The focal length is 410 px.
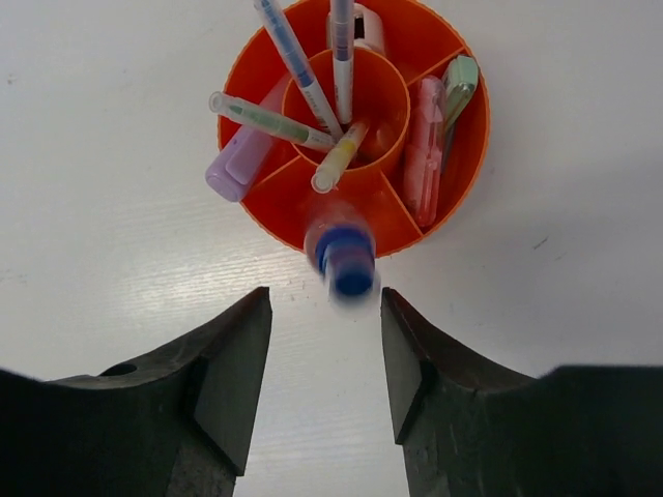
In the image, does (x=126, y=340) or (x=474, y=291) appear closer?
(x=474, y=291)

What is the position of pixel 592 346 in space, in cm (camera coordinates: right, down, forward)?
(18.6, 7.5, 29.7)

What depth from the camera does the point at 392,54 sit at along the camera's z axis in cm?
24.4

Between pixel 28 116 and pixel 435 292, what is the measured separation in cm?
36.7

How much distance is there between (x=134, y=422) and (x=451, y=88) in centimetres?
20.4

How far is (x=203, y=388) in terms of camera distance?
78 millimetres

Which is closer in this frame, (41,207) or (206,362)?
(206,362)

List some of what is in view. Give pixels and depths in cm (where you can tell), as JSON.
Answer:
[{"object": "yellow pen", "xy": [338, 161], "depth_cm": 17.8}, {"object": "blurred blue-capped marker", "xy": [347, 258]}, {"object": "lilac marker", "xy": [238, 166], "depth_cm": 21.1}]

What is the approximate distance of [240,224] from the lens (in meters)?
0.323

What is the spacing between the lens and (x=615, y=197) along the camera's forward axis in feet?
0.969

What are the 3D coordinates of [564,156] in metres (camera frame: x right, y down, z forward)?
(0.166, -0.066, 0.299)

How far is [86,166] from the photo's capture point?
335 millimetres

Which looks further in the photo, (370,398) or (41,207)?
(41,207)

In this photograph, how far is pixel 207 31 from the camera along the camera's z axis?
12.79 inches

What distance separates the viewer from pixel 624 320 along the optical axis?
295 millimetres

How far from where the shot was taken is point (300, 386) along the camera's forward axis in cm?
31.8

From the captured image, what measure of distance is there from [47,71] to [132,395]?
0.396 metres

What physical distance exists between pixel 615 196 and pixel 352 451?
0.906 feet
